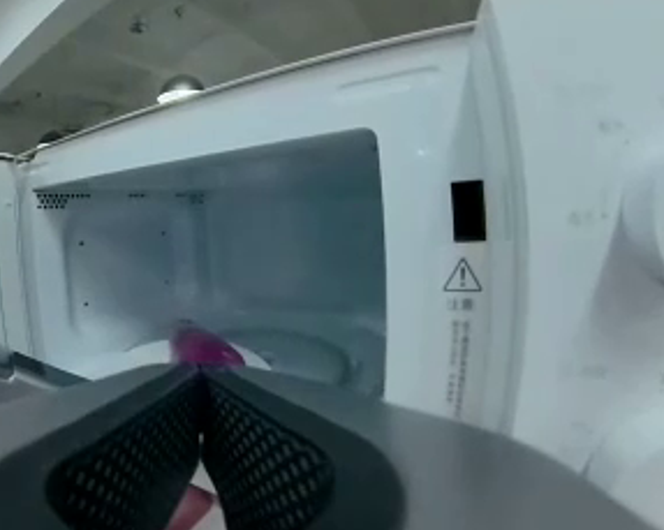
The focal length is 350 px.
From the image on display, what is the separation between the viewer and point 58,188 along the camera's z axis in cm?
22.0

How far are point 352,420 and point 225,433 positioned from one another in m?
0.037

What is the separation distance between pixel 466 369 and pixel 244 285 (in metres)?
0.359

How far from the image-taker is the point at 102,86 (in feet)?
11.843

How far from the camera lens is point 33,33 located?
1259 millimetres

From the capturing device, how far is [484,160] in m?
0.130

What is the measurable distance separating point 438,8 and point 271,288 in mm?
4387

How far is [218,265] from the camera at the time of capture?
18.43 inches

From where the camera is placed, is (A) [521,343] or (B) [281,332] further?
(B) [281,332]

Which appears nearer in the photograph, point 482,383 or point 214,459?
point 214,459

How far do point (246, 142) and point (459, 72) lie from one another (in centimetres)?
9.7

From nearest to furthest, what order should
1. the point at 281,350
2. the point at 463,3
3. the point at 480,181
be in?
1. the point at 480,181
2. the point at 281,350
3. the point at 463,3

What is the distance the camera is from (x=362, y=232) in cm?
40.4

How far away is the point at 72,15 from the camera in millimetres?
1230

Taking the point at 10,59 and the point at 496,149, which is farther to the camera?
the point at 10,59

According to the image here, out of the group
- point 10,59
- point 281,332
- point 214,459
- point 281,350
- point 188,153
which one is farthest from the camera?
point 10,59

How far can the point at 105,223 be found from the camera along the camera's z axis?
307 millimetres

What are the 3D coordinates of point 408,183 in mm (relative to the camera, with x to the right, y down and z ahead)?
(31, -31, 141)

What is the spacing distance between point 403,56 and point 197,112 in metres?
0.104

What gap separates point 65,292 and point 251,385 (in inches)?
10.64

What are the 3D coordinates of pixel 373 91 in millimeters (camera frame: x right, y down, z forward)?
(20, -69, 136)

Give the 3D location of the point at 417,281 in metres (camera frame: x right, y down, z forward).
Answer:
(0.034, 0.007, 0.147)

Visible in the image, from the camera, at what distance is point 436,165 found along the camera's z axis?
0.136 metres
